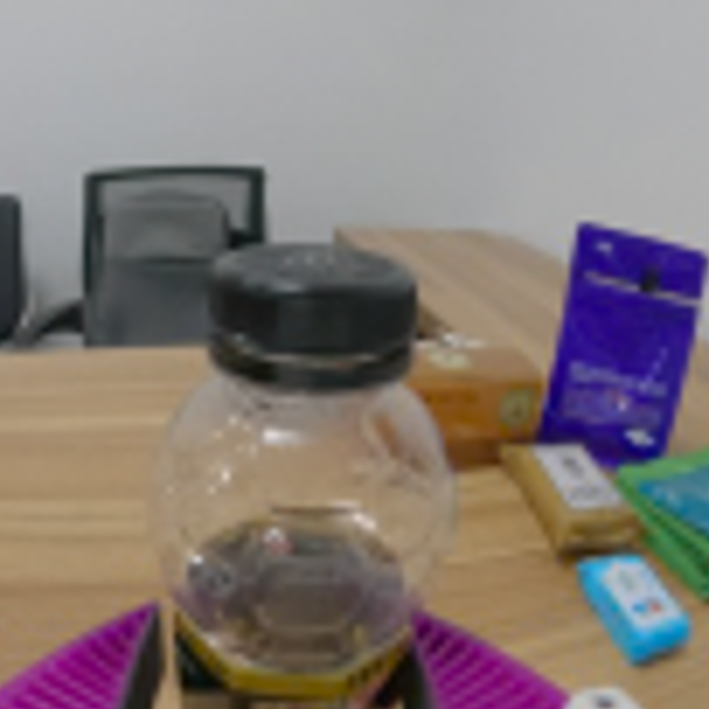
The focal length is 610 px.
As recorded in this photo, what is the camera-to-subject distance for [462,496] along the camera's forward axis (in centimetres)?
44.7

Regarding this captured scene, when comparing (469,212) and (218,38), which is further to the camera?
(469,212)

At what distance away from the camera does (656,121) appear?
100.6 centimetres

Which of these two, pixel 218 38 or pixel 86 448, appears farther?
pixel 218 38

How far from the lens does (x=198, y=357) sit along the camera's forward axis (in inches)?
25.72

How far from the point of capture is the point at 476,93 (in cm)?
166.9

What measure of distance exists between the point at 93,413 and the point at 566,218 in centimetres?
117.3

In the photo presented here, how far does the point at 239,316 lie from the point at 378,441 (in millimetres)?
32

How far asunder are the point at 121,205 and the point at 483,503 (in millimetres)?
1043

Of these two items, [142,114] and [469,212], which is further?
[469,212]

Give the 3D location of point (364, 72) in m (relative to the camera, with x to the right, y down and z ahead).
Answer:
(0.049, -0.831, 1.661)

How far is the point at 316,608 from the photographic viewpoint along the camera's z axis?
0.100 metres

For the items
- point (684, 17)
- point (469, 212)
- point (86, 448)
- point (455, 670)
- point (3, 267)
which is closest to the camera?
point (455, 670)

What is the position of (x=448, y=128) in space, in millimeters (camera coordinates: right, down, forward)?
(302, -697, 1779)

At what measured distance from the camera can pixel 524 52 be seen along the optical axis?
1.395 metres

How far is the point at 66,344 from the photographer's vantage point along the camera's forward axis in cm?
165.0

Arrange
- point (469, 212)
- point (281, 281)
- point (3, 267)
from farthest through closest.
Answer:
point (469, 212), point (3, 267), point (281, 281)

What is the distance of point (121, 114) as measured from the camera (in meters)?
1.534

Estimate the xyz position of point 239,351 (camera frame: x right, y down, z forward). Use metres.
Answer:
(-0.018, -0.001, 0.097)

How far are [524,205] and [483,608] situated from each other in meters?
1.347

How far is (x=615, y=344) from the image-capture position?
19.01 inches

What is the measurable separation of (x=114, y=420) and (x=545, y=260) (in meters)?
1.094
